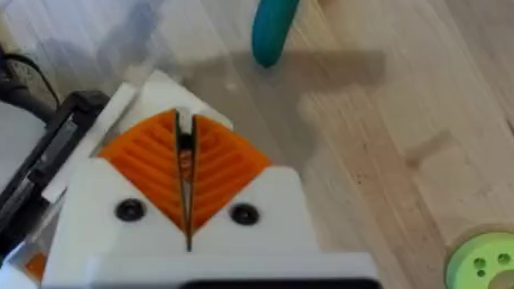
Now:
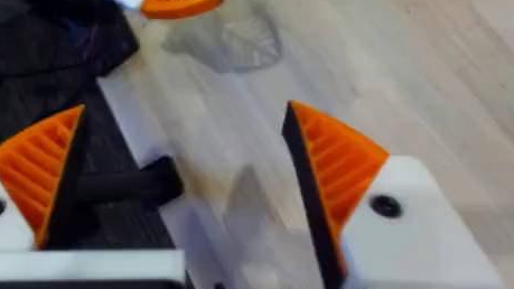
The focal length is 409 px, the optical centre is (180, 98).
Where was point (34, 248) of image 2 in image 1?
on the gripper
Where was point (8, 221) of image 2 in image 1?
on the gripper
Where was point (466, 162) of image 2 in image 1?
out of view
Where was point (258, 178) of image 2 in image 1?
out of view
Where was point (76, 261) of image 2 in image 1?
on the gripper
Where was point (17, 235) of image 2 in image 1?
on the gripper
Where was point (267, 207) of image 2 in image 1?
out of view
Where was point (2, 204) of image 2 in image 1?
on the gripper
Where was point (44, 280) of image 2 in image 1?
on the gripper
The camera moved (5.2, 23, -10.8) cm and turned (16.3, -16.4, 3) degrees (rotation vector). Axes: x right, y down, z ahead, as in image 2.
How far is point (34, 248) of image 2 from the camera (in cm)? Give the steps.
Same point in image 1: it moves with the camera, so can't triangulate
Estimated depth ≈ 12.8 cm
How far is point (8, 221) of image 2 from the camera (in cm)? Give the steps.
Same point in image 1: it moves with the camera, so can't triangulate
Estimated depth ≈ 13.5 cm
